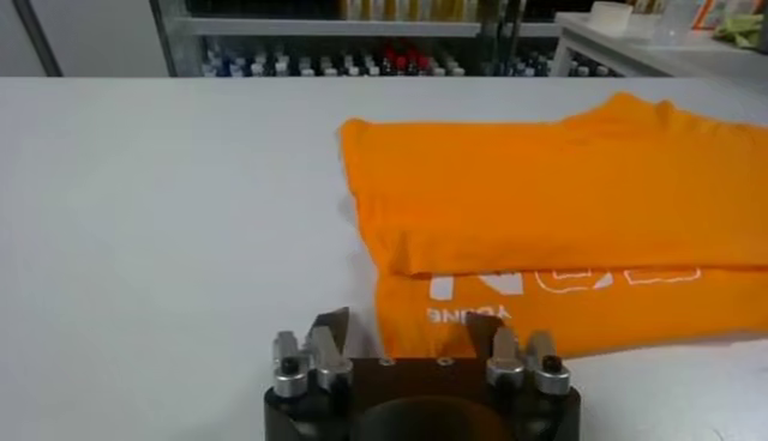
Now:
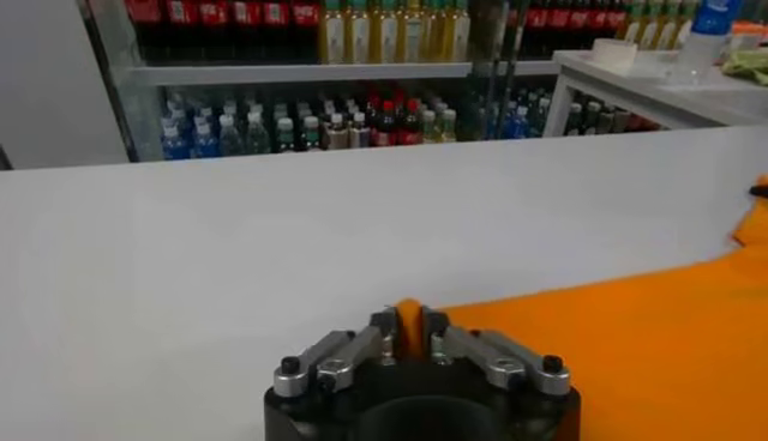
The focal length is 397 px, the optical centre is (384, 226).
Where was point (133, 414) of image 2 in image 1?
[185, 188]
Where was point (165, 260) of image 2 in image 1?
[203, 130]
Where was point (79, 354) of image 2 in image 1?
[156, 165]
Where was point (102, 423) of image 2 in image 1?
[170, 190]
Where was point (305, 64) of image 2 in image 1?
[329, 19]
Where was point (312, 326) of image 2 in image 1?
[288, 164]
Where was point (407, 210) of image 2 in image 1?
[367, 114]
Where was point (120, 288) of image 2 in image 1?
[177, 140]
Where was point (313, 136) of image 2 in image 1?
hidden
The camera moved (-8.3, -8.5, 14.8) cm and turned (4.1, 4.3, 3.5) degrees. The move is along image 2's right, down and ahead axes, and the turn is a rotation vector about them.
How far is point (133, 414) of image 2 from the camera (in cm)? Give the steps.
In image 1: (185, 188)
Lens distortion: small
Corrected for the turn = (185, 188) rotated by (-4.1, -4.3, -3.5) degrees = (146, 229)
Shift in y = 229 - 414 = -185 px
Pixels from centre = 229 - 226 = 3 px
Depth = (focal length * move down - pixels from centre * move ahead) / shift = (397 * (-8.5) - 3 * 14.8) / (-185) = (-3374.5 - 44.4) / (-185) = -3418.9 / (-185) = 18.5 cm
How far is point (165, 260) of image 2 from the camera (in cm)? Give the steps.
In image 1: (203, 130)
Lens distortion: small
Corrected for the turn = (203, 130) rotated by (-4.1, -4.3, -3.5) degrees = (164, 169)
Shift in y = 169 - 260 = -91 px
Pixels from centre = 169 - 226 = -57 px
Depth = (focal length * move down - pixels from centre * move ahead) / shift = (397 * (-8.5) - (-57) * 14.8) / (-91) = (-3374.5 - (-843.6)) / (-91) = -2530.9 / (-91) = 27.8 cm
